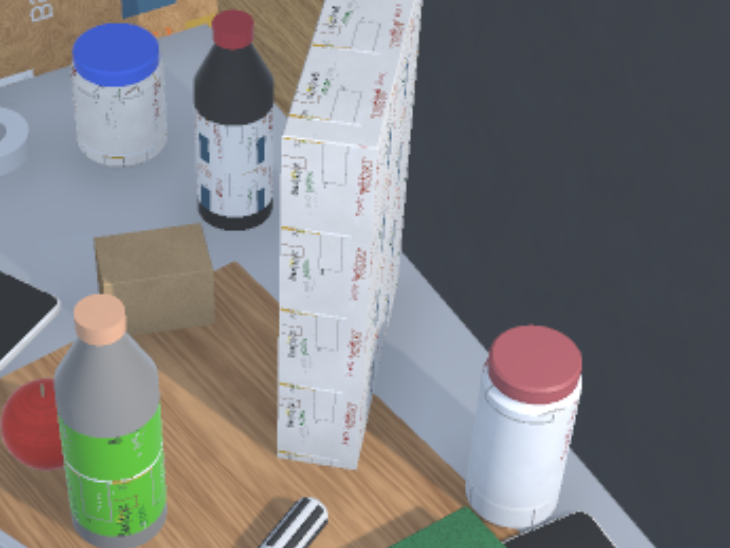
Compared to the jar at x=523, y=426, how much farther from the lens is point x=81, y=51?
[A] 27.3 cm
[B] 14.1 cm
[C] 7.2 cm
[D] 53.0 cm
A
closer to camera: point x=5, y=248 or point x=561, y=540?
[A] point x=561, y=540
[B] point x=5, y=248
A
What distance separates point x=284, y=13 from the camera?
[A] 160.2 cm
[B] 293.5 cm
B
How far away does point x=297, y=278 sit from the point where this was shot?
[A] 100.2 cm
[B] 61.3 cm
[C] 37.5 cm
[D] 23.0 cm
A
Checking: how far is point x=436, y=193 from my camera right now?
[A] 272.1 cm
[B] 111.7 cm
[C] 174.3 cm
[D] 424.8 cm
C
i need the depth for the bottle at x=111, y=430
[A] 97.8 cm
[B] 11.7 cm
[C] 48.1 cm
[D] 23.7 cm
A
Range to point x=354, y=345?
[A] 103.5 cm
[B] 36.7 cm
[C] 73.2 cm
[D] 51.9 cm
A
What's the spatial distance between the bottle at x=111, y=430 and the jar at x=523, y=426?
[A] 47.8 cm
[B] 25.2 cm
B
